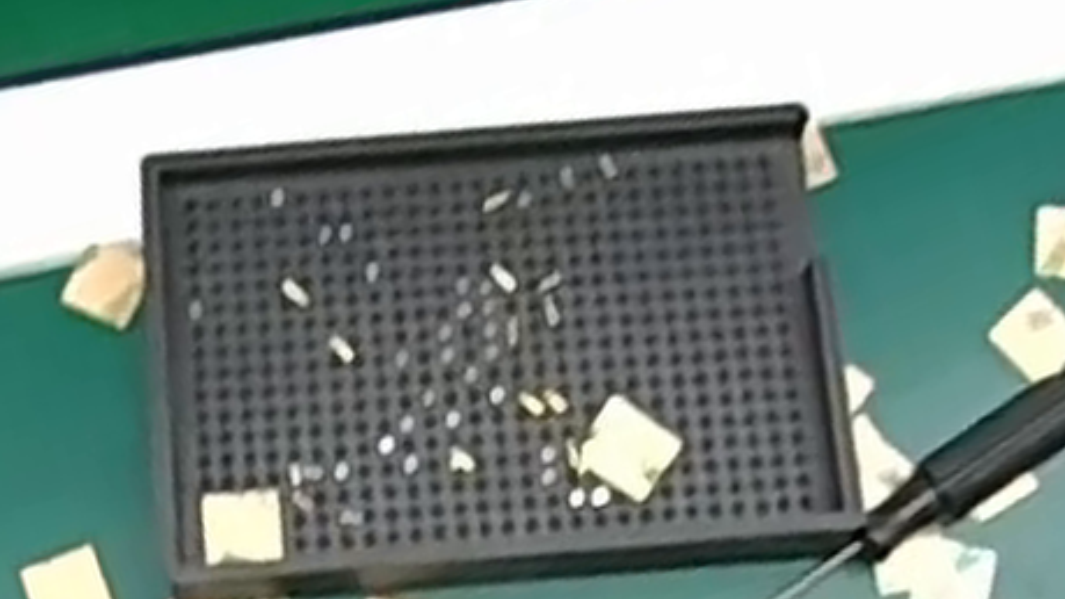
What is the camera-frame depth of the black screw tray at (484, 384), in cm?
37.9
